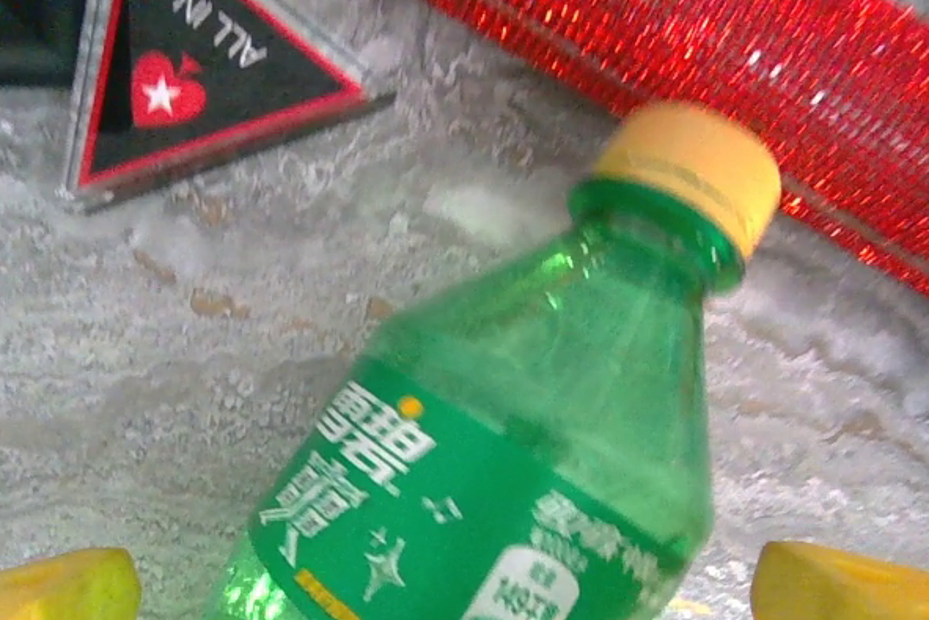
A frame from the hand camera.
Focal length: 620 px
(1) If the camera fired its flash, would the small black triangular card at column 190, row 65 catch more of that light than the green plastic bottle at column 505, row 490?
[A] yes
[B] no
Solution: B
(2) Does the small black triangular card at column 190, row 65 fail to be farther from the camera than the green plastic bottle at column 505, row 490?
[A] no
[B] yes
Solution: A
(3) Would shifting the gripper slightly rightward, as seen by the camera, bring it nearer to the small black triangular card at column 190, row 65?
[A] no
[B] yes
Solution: A
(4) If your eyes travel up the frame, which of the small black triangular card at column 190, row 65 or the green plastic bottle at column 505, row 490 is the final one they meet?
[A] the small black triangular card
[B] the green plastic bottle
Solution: A
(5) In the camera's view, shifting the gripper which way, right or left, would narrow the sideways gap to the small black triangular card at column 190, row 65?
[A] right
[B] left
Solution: B
